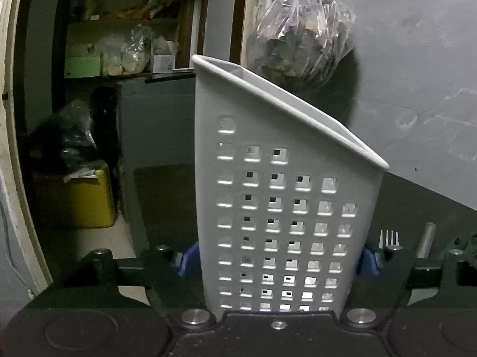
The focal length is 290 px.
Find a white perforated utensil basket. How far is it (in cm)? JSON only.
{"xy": [287, 183], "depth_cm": 9.9}
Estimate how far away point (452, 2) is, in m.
0.382
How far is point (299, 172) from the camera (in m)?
0.098
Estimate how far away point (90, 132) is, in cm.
136.5
